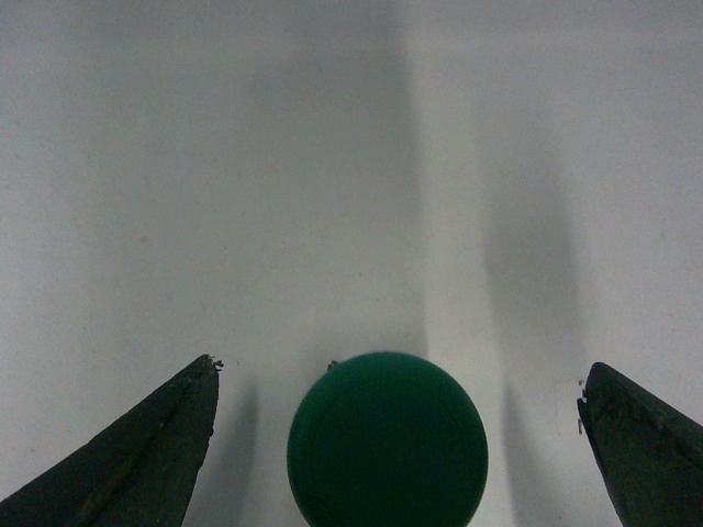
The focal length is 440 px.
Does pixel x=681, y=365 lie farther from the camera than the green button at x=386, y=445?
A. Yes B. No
A.
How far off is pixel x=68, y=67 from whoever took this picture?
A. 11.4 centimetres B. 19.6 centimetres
B.
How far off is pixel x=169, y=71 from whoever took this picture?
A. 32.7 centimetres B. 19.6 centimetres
B.
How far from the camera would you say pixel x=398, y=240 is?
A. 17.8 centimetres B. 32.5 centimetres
A.
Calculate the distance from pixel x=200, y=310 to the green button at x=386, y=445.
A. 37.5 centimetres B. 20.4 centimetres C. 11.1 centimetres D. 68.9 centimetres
C.
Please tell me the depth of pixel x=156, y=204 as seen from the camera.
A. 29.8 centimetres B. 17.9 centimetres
B.
